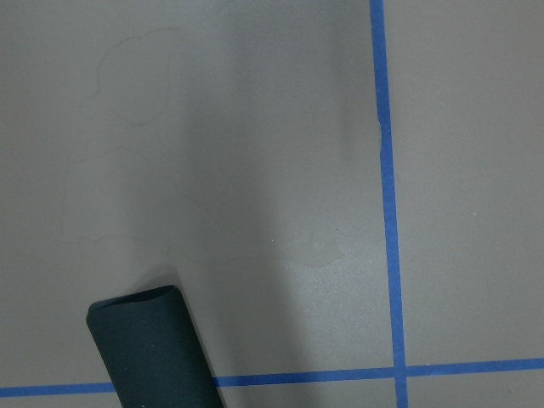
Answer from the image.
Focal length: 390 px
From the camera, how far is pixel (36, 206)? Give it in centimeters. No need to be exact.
34cm

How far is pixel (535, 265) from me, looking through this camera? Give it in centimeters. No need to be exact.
32cm

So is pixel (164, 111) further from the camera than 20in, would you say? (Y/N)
N

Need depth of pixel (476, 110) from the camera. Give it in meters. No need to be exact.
0.30m

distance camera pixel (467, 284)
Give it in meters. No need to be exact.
0.32m

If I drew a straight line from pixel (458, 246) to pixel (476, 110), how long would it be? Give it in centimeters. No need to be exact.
11cm

